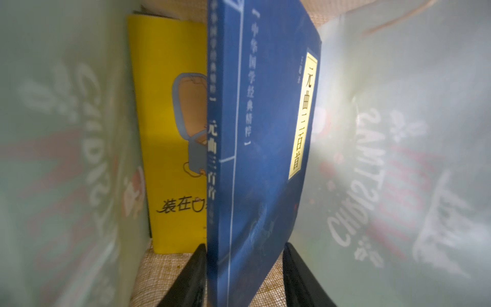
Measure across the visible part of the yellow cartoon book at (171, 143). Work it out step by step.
Actual span ≈ 20.8 cm
Endpoints: (166, 18), (177, 252)
Span in pixels = √((177 - 166)² + (252 - 18)²) = 234 px
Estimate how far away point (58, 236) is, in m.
0.065
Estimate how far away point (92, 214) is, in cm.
8.1
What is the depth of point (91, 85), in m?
0.081
